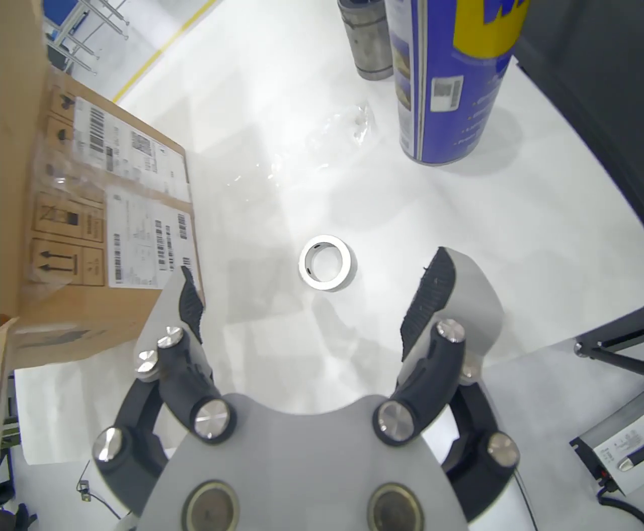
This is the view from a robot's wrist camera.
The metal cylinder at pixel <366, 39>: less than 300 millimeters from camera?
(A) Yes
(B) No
(A)
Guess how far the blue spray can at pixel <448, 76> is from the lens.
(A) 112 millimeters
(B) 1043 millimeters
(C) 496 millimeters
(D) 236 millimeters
(A)
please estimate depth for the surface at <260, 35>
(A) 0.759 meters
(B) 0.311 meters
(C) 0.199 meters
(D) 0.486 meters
(B)
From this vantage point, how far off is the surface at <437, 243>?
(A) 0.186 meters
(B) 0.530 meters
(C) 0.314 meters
(A)
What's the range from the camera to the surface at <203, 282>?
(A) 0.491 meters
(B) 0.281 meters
(B)
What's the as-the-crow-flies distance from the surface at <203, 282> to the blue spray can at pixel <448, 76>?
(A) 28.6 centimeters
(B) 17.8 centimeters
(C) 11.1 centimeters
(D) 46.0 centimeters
(A)
